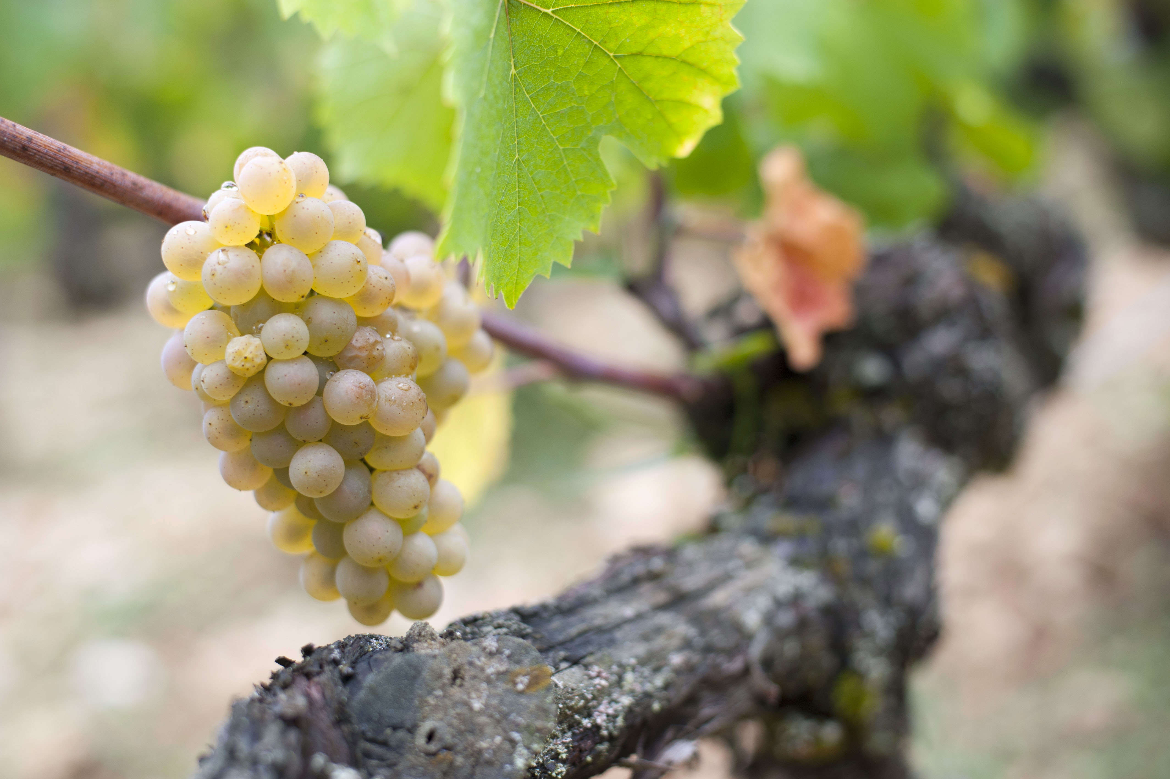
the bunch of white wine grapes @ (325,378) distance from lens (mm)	254
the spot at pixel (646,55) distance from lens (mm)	266
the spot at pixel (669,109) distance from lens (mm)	275
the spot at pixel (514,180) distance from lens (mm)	268
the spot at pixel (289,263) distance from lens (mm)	244
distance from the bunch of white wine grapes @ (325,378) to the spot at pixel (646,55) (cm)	11.4
